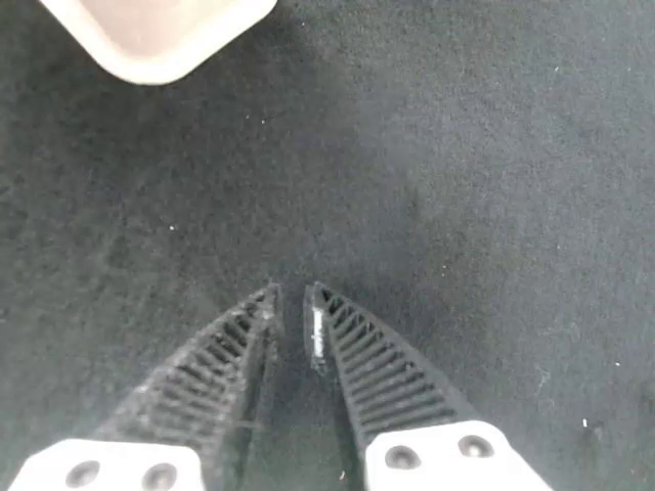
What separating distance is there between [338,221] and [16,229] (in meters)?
0.097

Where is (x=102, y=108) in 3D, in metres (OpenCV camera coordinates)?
(-0.067, -0.039, 0.142)

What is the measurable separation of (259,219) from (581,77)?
170mm

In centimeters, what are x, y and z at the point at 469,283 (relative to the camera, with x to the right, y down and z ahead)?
(5.7, 1.8, 17.9)

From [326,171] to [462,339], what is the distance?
0.080m

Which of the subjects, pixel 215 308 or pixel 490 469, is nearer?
pixel 490 469

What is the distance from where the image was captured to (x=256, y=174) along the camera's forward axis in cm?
15.6

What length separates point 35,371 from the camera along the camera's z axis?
4.96 inches

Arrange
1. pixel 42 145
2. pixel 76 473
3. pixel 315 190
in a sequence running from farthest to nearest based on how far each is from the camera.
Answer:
1. pixel 315 190
2. pixel 42 145
3. pixel 76 473

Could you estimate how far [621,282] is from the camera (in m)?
0.207

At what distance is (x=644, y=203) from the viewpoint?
0.220 metres

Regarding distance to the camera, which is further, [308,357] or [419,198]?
[419,198]

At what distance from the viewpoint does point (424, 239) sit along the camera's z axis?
0.175 metres

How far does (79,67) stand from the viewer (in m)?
0.142

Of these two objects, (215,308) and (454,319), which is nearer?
(215,308)

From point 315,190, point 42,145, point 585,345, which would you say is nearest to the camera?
point 42,145

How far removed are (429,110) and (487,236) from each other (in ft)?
0.181

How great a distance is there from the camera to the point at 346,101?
17.2cm

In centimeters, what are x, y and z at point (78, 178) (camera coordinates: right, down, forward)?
(-7.1, -1.7, 13.7)

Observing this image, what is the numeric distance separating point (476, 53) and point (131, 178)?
0.484ft

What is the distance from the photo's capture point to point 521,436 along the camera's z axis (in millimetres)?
177

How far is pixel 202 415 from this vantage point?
8.7 cm

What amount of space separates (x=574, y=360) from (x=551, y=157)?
8.6cm
